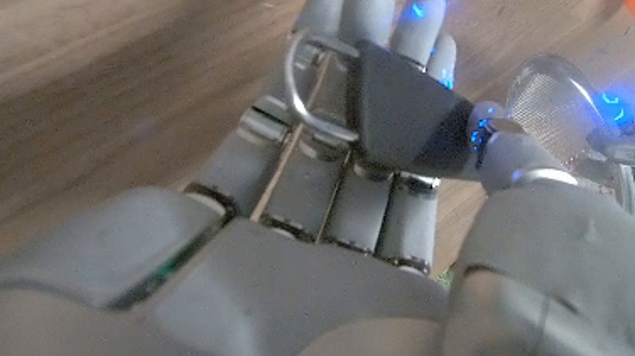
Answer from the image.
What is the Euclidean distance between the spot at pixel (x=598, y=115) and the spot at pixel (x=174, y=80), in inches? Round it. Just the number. 11
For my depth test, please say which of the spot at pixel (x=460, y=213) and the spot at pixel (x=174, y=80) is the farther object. spot at pixel (x=460, y=213)
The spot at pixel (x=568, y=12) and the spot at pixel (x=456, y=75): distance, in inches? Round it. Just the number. 6
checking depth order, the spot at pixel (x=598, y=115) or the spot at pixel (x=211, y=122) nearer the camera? spot at pixel (x=211, y=122)
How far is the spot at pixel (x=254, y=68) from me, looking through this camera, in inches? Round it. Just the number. 8
